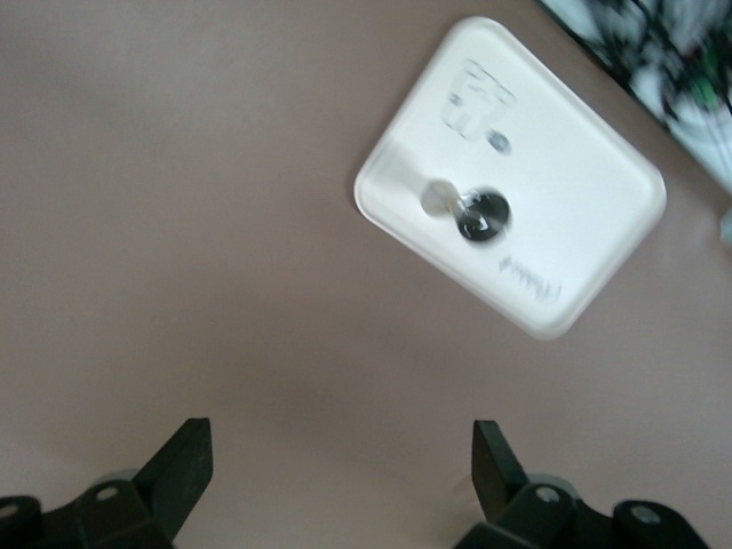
Give the depth of pixel (570, 88) relative to the camera.

458 mm

Compared with pixel (170, 526), is pixel (25, 264) farther from the camera? Yes or no?

Yes

how far away is pixel (358, 531) from the camera in this shot

587 mm

Please tell me the depth of pixel (77, 31) as seen from the camera.

375 mm

How far would I have to move to get from pixel (570, 88) to pixel (170, 526) in a straight line?

504 mm

camera to pixel (463, 124) longer than camera to pixel (320, 421)? Yes or no?

No

How far are pixel (25, 264) and pixel (77, 31) from each other?

219 mm

